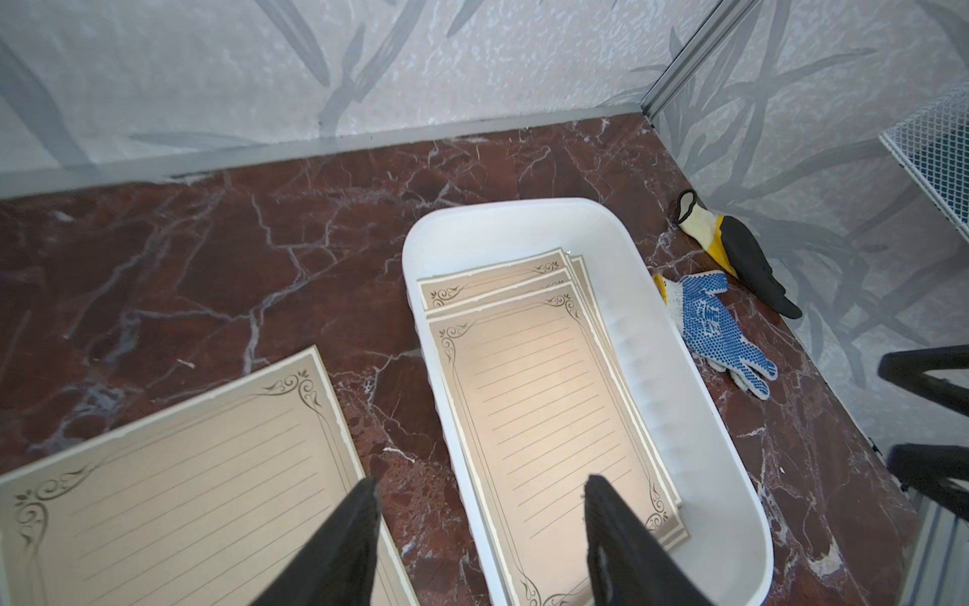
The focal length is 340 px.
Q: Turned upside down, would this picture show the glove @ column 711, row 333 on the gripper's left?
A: yes
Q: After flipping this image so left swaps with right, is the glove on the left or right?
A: left
